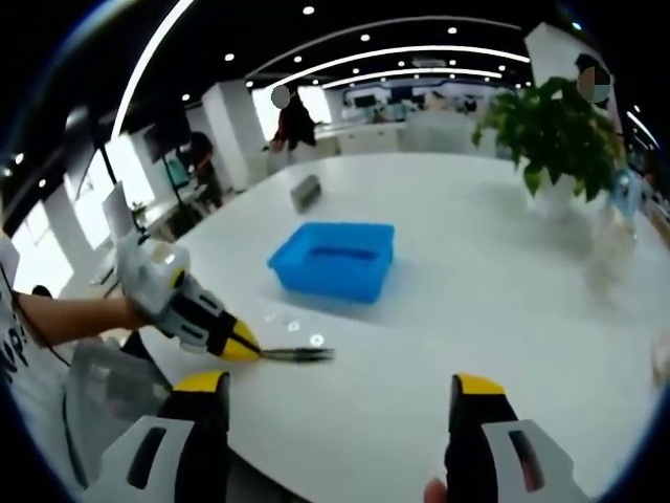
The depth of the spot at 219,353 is 217 millimetres.
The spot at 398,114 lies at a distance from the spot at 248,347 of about 5711 millimetres.
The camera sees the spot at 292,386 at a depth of 219 millimetres.
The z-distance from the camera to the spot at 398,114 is 4290 millimetres.
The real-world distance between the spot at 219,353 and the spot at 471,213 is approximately 524 millimetres.
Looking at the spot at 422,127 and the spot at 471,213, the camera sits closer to the spot at 471,213.
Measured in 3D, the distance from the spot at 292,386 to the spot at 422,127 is 1658 millimetres.
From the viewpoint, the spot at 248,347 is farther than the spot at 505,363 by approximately 72 millimetres.
